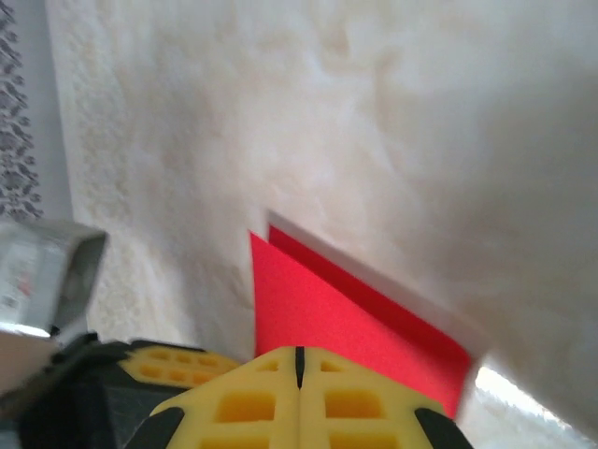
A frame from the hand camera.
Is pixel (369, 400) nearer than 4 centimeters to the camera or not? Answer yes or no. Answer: no
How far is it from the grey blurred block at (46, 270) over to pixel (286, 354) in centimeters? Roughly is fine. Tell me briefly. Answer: About 11 centimeters apart.
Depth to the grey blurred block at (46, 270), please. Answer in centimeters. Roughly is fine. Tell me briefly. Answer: Close to 14 centimeters.
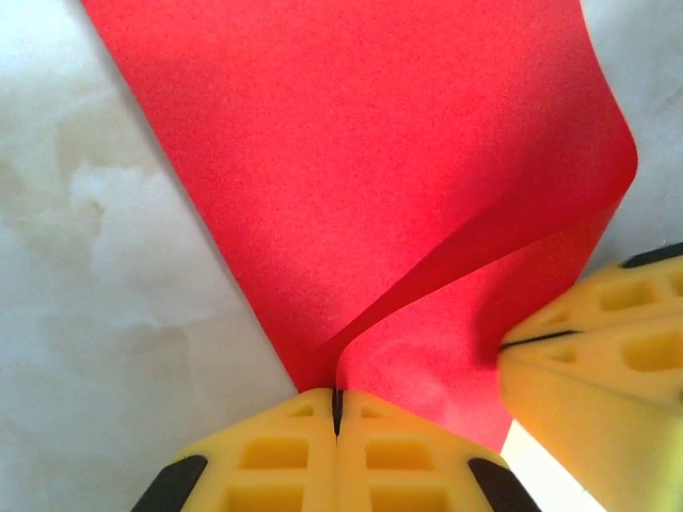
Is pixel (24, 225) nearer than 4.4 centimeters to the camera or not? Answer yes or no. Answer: no
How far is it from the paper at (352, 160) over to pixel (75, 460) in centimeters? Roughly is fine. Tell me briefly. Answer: About 8 centimeters apart.
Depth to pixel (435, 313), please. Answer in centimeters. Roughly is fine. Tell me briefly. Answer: Close to 10 centimeters.
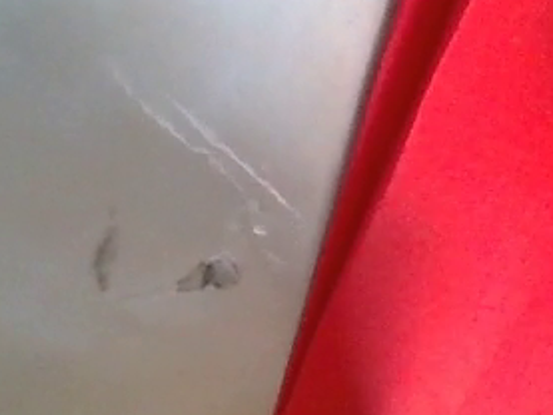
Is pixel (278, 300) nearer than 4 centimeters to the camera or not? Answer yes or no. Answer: no
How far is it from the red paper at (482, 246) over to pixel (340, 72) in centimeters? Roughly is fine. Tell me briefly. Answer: About 3 centimeters apart.
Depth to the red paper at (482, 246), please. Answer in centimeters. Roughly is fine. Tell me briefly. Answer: Close to 9 centimeters.
